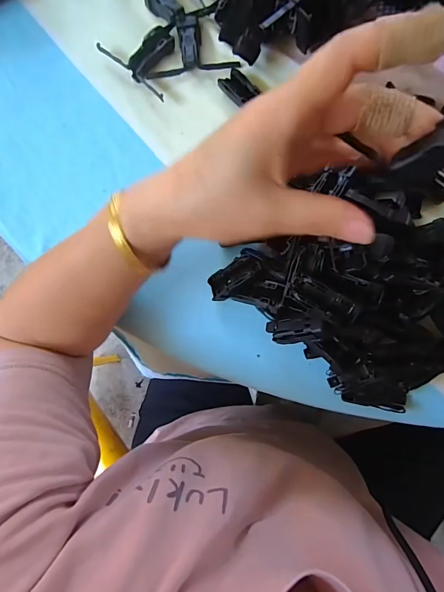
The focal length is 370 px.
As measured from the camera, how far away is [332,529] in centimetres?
24.2

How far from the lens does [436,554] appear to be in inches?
10.49

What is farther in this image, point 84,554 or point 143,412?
point 143,412

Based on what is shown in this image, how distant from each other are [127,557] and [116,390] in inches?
40.60

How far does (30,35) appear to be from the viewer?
37.2 cm

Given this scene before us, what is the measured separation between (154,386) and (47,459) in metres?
0.400

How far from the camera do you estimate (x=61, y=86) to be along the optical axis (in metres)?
0.358

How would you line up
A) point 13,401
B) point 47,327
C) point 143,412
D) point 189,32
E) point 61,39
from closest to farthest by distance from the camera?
1. point 13,401
2. point 47,327
3. point 189,32
4. point 61,39
5. point 143,412

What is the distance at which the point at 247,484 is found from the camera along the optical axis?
255 millimetres

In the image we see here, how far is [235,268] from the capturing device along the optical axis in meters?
0.292

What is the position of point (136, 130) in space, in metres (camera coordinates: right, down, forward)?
(-0.078, -0.149, 0.341)

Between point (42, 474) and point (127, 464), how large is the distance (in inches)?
2.75

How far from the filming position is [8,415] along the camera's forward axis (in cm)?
21.8

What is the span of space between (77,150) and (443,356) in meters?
0.355

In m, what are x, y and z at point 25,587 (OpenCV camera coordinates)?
(-0.083, 0.124, 0.153)

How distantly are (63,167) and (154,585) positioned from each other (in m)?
0.331

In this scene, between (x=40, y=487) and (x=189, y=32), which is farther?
(x=189, y=32)

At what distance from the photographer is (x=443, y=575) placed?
0.816 feet

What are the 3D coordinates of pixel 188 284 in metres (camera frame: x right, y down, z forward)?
(-0.030, -0.008, 0.318)

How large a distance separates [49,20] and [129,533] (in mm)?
450

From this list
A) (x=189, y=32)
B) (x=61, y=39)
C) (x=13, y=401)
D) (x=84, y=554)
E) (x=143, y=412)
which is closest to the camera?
(x=84, y=554)

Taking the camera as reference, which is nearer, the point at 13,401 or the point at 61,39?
the point at 13,401

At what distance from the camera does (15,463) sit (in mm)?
195
